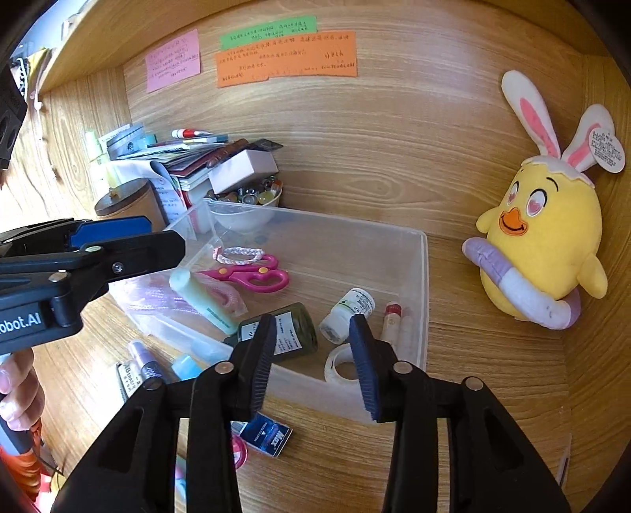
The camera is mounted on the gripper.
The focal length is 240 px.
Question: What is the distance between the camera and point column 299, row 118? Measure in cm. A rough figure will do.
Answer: approximately 29 cm

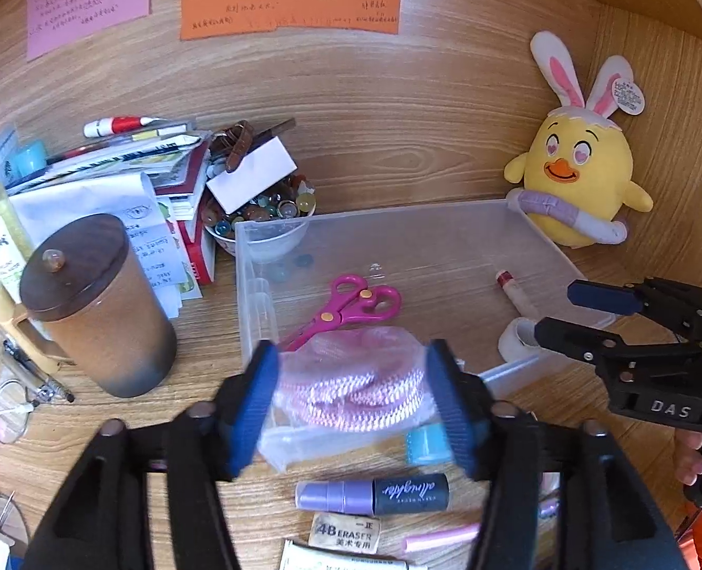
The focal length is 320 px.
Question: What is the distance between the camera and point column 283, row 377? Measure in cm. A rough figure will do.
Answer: approximately 13 cm

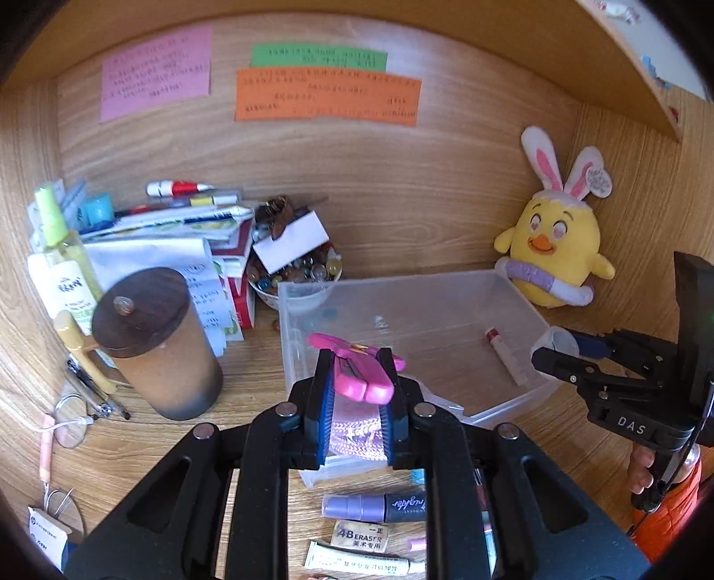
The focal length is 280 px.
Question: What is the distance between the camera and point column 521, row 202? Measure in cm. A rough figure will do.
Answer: approximately 39 cm

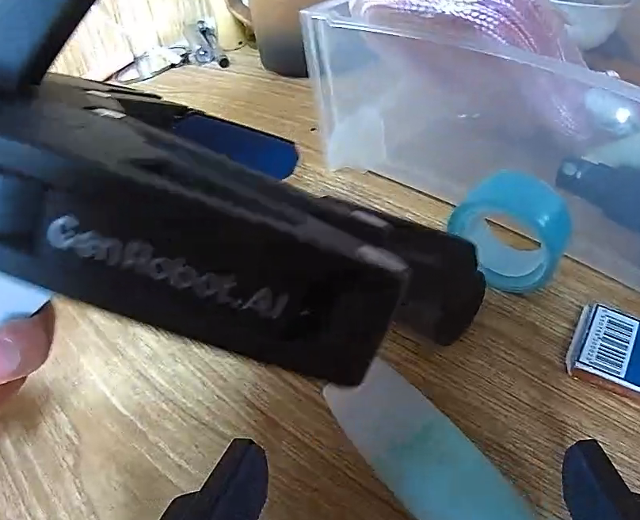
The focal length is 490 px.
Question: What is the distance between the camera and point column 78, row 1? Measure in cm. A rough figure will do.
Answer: approximately 7 cm

